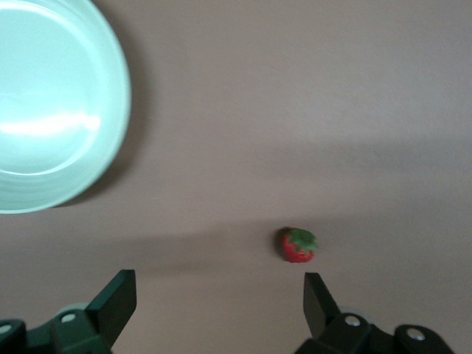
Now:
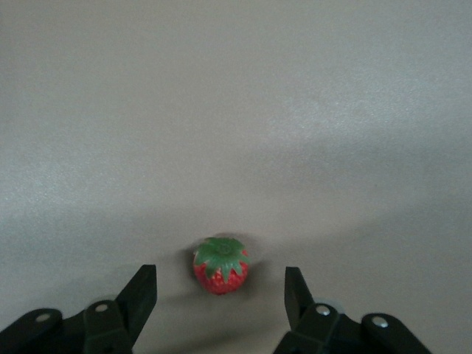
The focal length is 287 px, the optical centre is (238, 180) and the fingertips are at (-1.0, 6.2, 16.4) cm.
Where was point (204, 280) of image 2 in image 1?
[291, 254]
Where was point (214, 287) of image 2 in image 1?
[298, 259]
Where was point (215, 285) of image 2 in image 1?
[299, 257]
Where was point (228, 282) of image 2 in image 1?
[307, 256]
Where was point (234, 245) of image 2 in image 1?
[311, 235]
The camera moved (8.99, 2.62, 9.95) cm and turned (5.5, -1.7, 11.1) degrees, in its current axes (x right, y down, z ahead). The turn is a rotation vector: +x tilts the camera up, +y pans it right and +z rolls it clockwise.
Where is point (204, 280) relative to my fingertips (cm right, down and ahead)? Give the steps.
Same point in image 1: (291, 254)
Lens distortion: small
With the camera's turn undone = (291, 254) rotated by (-5.5, 1.7, -11.1) degrees = (318, 272)
Parallax in x = 318 - 204 = 114 px
Pixels from centre = 318 - 238 = 80 px
Depth = (focal length · move right - pixels from centre · move ahead) / parallax = (287 · 8.99 - 80 · 9.95) / 114 = (2580.13 - 796) / 114 = 1784.13 / 114 = 15.7 cm
Right of the camera = (x - centre x) · depth / focal length = (204 - 238) · 15.7 / 287 = -1.9 cm
Down from the camera = (y - centre y) · depth / focal length = (280 - 180) · 15.7 / 287 = 5.5 cm
Offset = (right, down, depth) - fingertips = (-1.9, 5.5, 15.7) - (-1.0, 6.2, 16.4) = (-0.9, -0.7, -0.7) cm
Would the fingertips close on that exact spot? yes
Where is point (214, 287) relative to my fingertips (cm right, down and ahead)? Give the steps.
Same point in image 1: (298, 259)
Lens distortion: small
With the camera's turn undone = (298, 259) rotated by (-5.5, 1.7, -11.1) degrees = (326, 276)
Parallax in x = 326 - 214 = 112 px
Pixels from centre = 326 - 238 = 88 px
Depth = (focal length · move right - pixels from centre · move ahead) / parallax = (287 · 8.99 - 88 · 9.95) / 112 = (2580.13 - 875.6) / 112 = 1704.53 / 112 = 15.2 cm
Right of the camera = (x - centre x) · depth / focal length = (214 - 238) · 15.2 / 287 = -1.3 cm
Down from the camera = (y - centre y) · depth / focal length = (287 - 180) · 15.2 / 287 = 5.7 cm
Offset = (right, down, depth) - fingertips = (-1.3, 5.7, 15.2) - (-1.0, 6.2, 16.4) = (-0.3, -0.5, -1.2) cm
Would the fingertips close on that exact spot? yes
